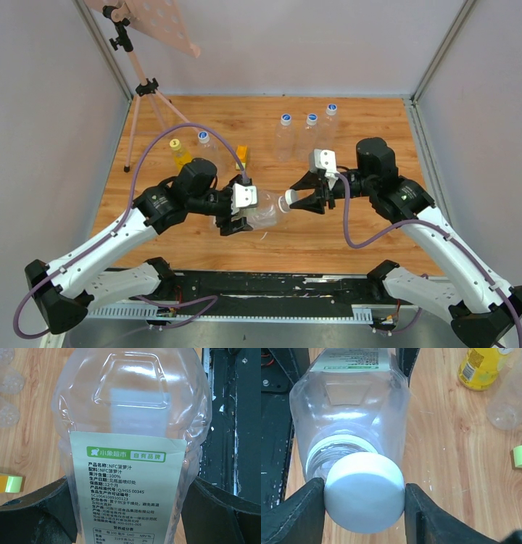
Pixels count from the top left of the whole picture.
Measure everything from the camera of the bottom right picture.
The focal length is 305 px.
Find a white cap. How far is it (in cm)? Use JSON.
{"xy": [364, 490], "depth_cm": 13.8}
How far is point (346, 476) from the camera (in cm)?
13.5
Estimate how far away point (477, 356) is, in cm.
47.3
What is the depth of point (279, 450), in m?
0.457
